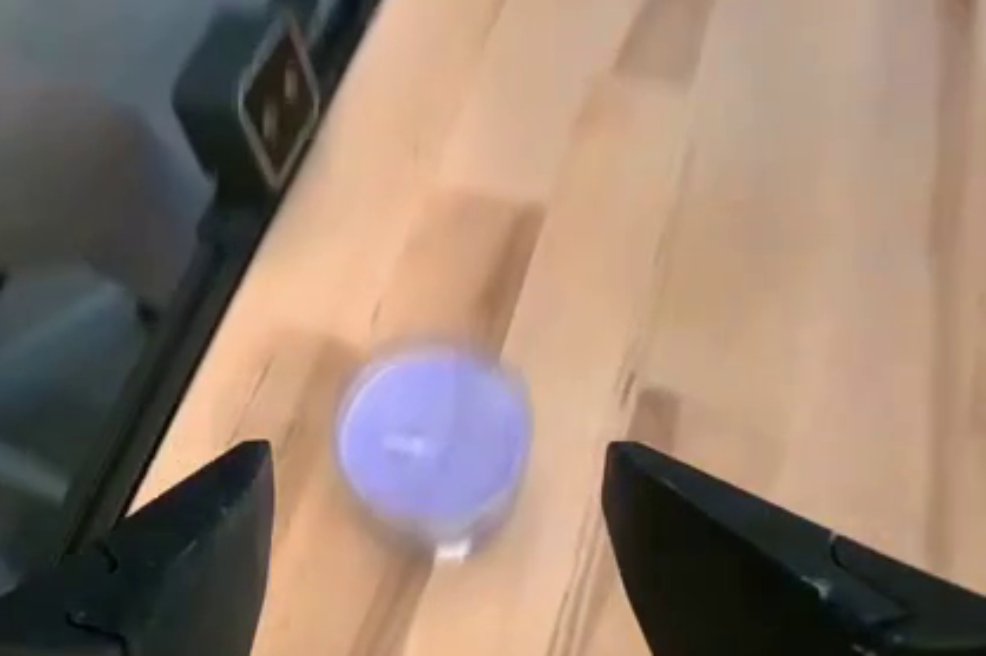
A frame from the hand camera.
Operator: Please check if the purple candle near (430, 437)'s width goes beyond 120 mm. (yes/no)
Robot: no
